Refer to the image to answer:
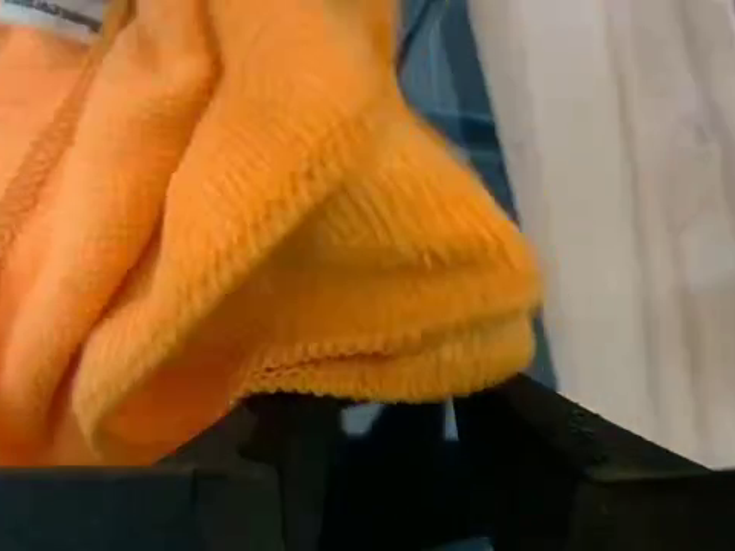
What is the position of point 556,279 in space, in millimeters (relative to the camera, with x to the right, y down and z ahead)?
(49, 1, 130)

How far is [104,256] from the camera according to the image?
86mm

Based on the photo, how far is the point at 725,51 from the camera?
16.9 cm

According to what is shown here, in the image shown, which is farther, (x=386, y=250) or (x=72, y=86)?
(x=72, y=86)

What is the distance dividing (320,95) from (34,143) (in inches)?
2.60

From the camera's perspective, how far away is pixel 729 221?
15.0cm

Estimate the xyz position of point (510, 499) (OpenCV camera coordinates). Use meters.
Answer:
(0.022, 0.035, 0.077)

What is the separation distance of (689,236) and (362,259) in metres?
0.117

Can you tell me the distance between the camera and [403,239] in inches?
2.91

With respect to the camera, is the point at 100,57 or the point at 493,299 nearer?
the point at 493,299

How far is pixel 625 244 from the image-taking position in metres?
0.139

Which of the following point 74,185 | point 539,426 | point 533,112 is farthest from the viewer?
point 533,112

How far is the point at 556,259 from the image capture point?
0.132 m

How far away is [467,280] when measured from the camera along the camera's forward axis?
0.252 ft

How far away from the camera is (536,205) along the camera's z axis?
135mm

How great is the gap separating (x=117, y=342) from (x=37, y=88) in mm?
62

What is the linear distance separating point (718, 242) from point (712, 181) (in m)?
0.020
